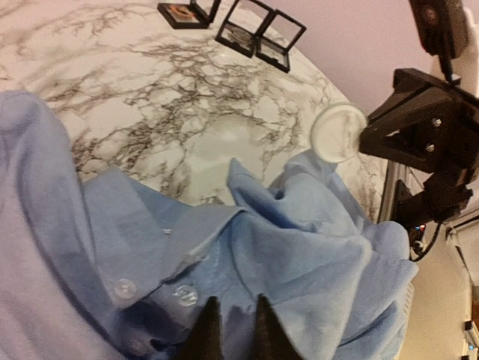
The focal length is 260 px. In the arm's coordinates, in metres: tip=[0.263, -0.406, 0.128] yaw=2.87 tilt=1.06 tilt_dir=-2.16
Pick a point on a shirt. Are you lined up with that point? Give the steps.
Shirt: pixel (115, 265)
Where the gripper would land if lowered straight down: (168, 309)
Offset right in the picture ≈ -0.047 m
Offset up in the picture ≈ 0.019 m
Picture right, in the arm's axes = (cos(yaw), sin(yaw)) = (cos(2.87), sin(2.87)) = (-0.963, 0.268)
Picture up, in the arm's axes = (-sin(yaw), cos(yaw)) = (-0.268, -0.963)
Move = offset right * picture right + offset up * picture up = -0.047 * (-0.963, 0.268) + 0.019 * (-0.268, -0.963) = (0.040, -0.031) m
Goal = tip + move = (0.263, -0.406) + (0.040, -0.031) = (0.303, -0.437) m
Distance to move = sqrt(0.040^2 + (-0.031)^2) = 0.051 m
Lined up (within 0.02 m)? 0.051 >= 0.02, so no
